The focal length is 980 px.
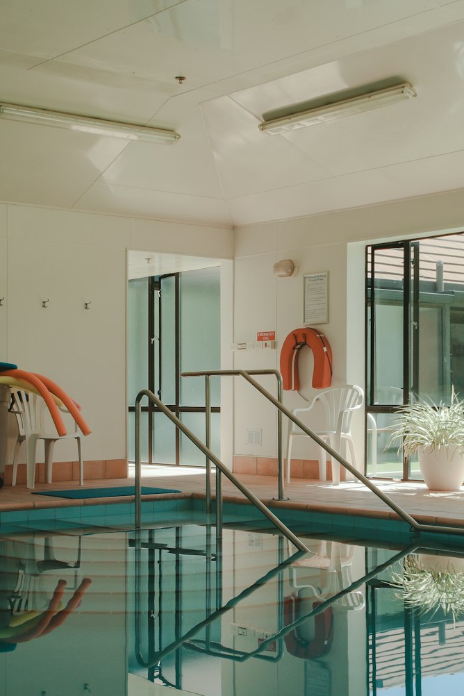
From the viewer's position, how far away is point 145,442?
445 inches

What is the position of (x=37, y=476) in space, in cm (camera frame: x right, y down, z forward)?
(-162, 108, 828)

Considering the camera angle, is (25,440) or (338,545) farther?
(25,440)

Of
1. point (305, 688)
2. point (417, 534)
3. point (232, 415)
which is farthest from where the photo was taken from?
point (232, 415)

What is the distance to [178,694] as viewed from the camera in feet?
9.73

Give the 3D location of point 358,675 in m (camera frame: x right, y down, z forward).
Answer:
(0.41, 1.05, 3.14)

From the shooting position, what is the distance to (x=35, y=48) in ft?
19.7

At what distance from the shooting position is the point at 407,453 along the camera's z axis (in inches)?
303

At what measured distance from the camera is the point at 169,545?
19.4 feet

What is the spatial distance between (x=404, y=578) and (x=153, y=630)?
1.50m

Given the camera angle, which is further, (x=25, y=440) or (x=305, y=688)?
(x=25, y=440)

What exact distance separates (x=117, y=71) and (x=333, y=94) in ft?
5.12

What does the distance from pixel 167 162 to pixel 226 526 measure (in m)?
3.23

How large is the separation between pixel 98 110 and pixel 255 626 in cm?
455

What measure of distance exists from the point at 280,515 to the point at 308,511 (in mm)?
365

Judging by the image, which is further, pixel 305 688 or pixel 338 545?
pixel 338 545

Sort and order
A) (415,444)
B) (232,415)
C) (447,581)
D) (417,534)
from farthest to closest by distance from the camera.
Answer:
(232,415), (415,444), (417,534), (447,581)

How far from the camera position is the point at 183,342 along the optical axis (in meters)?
11.1

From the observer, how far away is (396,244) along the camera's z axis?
8.39 metres

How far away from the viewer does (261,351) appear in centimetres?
933

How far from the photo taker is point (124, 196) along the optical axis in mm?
8613

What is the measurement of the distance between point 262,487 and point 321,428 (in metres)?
0.99

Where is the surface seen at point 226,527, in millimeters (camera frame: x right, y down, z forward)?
(-40, 1248, 6809)
